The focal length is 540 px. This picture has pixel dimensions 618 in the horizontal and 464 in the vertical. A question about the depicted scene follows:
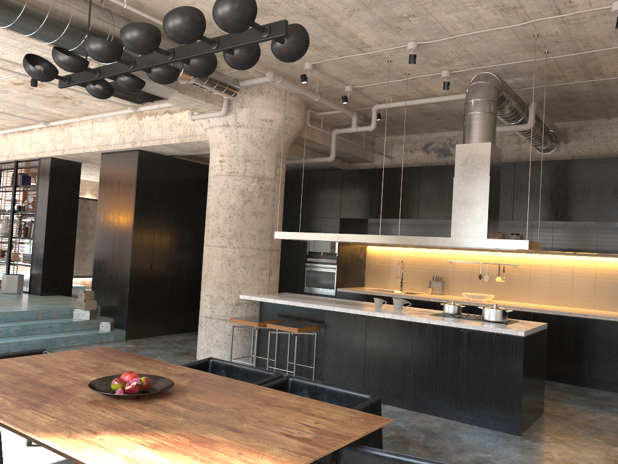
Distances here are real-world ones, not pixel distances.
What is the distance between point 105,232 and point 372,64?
5242 mm

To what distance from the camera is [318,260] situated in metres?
9.55

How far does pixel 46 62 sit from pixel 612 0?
14.4 feet

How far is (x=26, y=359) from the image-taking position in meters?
3.45

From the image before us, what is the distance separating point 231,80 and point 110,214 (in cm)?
386

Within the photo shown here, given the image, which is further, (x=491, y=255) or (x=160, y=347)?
(x=491, y=255)

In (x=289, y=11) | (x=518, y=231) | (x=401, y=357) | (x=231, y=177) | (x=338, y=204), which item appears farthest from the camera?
(x=338, y=204)

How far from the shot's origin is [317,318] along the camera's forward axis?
6591mm

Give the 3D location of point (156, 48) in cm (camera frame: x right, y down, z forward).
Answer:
(-75, -91, 265)

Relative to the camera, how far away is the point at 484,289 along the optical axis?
8831mm

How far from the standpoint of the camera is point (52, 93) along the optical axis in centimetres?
791

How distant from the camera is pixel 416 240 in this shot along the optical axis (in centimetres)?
577

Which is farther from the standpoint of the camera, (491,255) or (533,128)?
(491,255)

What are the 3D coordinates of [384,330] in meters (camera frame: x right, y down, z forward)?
(0.80, 1.04, 5.69)

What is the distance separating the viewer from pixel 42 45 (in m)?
4.97

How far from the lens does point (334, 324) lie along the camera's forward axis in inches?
238

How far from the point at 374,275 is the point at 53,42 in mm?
6900

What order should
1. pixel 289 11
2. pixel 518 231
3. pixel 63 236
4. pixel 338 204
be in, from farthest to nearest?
pixel 63 236, pixel 338 204, pixel 518 231, pixel 289 11

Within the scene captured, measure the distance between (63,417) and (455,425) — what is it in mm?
3789

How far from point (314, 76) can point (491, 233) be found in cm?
300

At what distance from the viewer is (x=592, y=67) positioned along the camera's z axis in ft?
19.6

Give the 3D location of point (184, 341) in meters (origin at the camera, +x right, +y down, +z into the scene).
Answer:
(-2.01, 1.76, 8.64)

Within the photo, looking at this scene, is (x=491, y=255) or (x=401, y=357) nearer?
(x=401, y=357)
